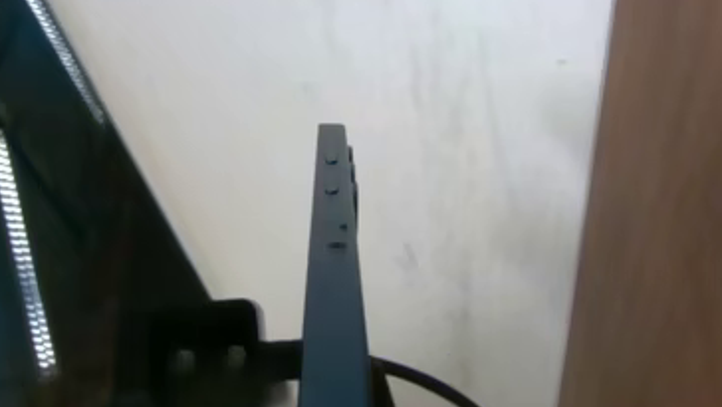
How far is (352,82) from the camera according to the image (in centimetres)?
47.3

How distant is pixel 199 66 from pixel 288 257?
0.695 ft

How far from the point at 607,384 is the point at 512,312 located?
12.1 centimetres

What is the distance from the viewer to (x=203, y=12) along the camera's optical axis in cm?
42.1

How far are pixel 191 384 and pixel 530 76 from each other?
0.365 m

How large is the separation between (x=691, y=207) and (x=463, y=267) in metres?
0.262

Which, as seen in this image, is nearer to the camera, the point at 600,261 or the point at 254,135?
the point at 254,135

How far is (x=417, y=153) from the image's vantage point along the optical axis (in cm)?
52.9

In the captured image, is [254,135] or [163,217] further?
[163,217]

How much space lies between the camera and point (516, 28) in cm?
46.1

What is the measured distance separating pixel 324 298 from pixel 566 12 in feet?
1.344

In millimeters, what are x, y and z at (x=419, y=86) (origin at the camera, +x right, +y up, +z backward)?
(43, 86, -484)

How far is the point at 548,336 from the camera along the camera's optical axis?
0.748 m

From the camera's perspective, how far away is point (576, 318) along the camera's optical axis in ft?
2.338

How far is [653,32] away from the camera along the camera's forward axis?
41.9cm

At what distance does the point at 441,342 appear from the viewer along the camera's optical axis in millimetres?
730

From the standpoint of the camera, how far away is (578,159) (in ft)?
1.829

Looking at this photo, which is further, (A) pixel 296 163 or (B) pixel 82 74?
(A) pixel 296 163

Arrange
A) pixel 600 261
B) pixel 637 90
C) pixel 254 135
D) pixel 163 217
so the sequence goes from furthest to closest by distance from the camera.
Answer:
pixel 600 261 → pixel 163 217 → pixel 254 135 → pixel 637 90

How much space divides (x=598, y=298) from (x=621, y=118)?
205 millimetres

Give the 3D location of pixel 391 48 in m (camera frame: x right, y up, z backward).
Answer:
(0.021, 0.108, -0.458)

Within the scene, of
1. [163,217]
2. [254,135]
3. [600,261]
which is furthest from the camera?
[600,261]

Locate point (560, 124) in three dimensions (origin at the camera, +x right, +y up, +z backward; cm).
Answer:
(16.1, 6.4, -52.8)
